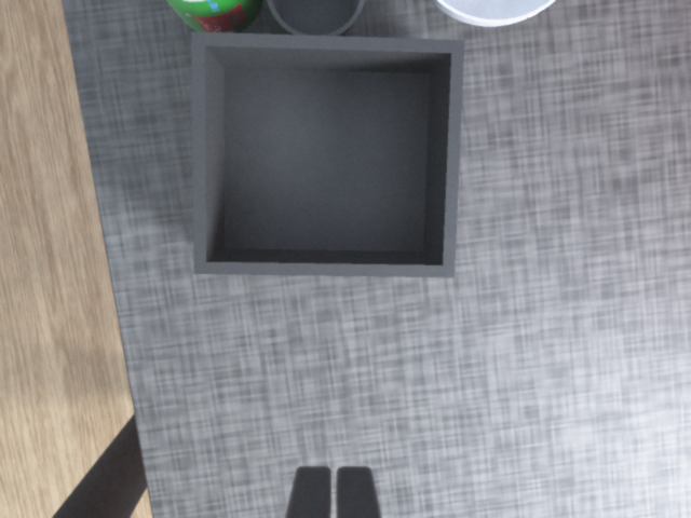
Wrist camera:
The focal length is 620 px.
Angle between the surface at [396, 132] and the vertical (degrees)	90°
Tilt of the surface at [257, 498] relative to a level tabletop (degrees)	0°
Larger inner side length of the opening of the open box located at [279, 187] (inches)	6 inches
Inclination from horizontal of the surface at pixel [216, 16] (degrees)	90°
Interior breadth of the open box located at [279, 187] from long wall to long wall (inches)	6 inches
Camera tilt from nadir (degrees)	8°
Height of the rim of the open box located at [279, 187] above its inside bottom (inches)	3 inches
